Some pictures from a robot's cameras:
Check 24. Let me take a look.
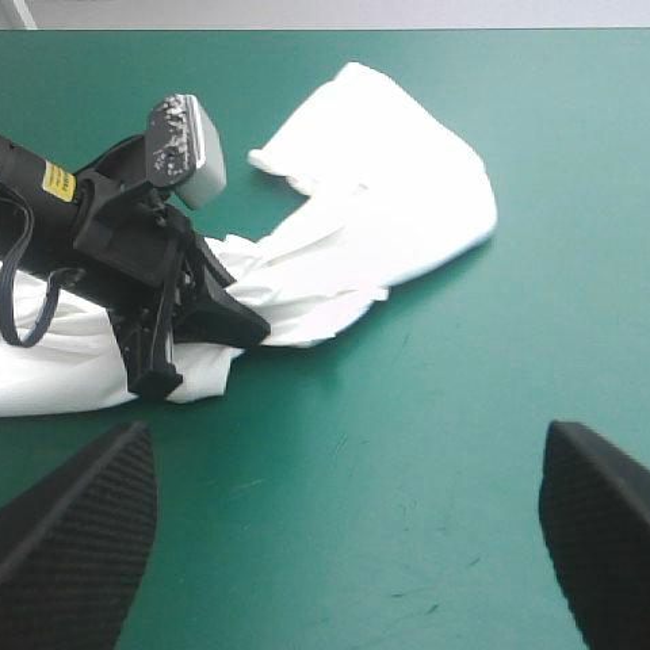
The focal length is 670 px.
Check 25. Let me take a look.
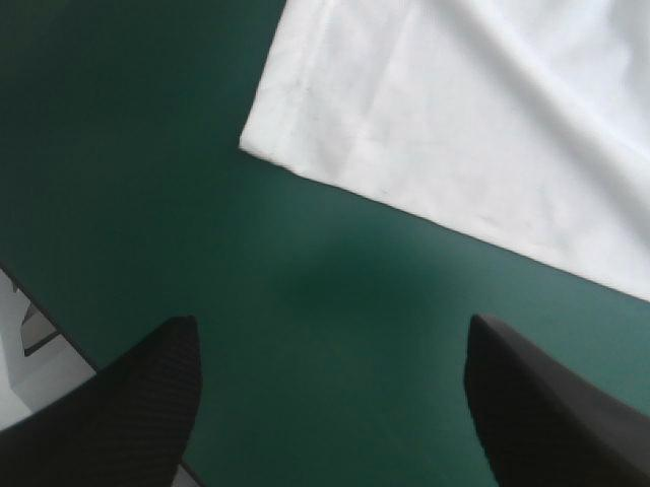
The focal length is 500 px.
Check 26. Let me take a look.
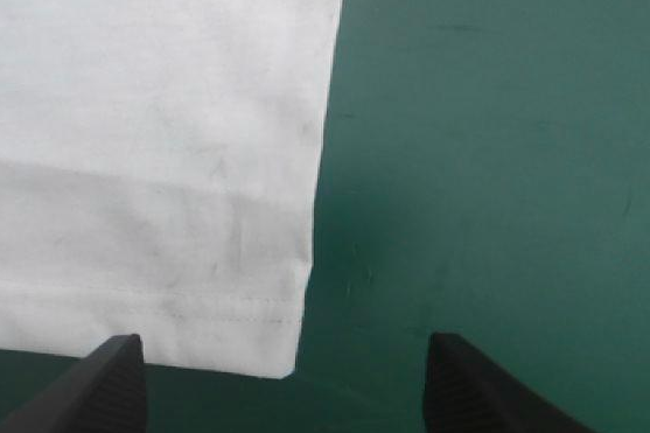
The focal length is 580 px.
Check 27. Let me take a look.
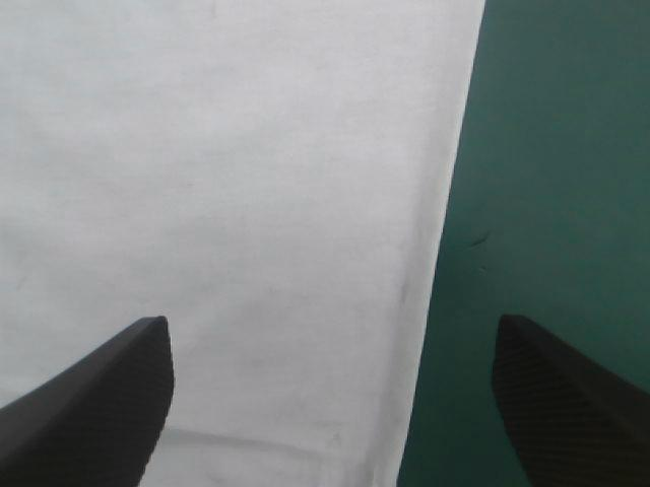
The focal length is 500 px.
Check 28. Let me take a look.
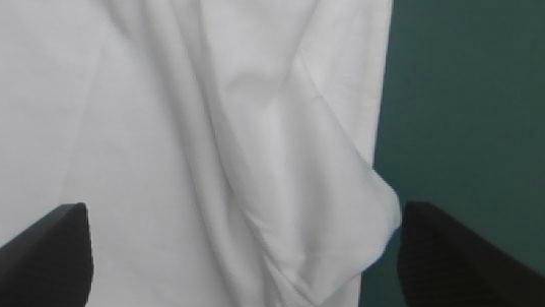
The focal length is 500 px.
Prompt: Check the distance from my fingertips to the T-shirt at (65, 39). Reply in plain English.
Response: Approximately 17.4 cm.

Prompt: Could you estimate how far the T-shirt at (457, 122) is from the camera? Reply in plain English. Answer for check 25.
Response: Its depth is about 22.9 cm.

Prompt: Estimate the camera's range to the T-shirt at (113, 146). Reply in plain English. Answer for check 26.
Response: About 16.0 cm.

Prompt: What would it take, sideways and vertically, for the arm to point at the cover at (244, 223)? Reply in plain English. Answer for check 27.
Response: The move is 3.2 cm to the left and 0.4 cm up.

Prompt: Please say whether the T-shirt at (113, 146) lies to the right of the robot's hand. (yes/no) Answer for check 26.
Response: No

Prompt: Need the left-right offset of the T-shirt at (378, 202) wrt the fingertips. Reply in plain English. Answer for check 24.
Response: 3.0 cm to the right or so.

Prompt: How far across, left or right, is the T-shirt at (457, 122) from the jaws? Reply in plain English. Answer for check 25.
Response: Roughly 5.9 cm to the right.

